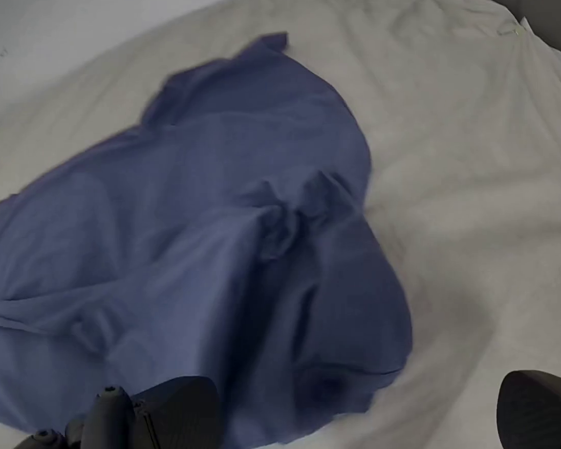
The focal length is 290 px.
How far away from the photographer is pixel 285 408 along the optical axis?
0.442ft

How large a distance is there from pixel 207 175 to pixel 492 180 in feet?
0.766

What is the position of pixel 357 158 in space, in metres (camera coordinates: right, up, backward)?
(0.058, 0.052, -0.218)

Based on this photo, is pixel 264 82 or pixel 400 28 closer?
pixel 264 82

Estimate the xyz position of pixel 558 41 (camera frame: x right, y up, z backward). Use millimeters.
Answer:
(379, 292, -232)

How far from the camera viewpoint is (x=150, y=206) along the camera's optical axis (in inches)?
9.83

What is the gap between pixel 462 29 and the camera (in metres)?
0.326

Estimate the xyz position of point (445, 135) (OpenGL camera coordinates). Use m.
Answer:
(0.139, 0.080, -0.216)

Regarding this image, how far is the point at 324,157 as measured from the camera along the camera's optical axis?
0.224 meters

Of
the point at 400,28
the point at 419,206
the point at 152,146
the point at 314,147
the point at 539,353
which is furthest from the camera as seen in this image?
the point at 400,28

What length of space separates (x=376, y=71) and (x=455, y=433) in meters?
0.345

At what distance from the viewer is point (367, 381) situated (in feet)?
0.452

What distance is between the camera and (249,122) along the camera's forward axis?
10.58 inches

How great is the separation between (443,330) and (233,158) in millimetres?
207

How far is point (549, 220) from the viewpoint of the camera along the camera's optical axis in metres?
0.154

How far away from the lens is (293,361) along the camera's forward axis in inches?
5.78

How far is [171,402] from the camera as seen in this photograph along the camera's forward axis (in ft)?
0.235

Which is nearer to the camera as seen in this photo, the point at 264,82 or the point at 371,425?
the point at 371,425

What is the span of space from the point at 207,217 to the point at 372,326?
13.6 centimetres

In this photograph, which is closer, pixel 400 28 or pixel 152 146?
pixel 152 146

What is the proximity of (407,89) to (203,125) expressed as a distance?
20.9 centimetres

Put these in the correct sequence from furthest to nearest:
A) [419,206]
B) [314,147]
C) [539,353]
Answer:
[314,147] → [419,206] → [539,353]

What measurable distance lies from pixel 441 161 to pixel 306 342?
17.2 cm
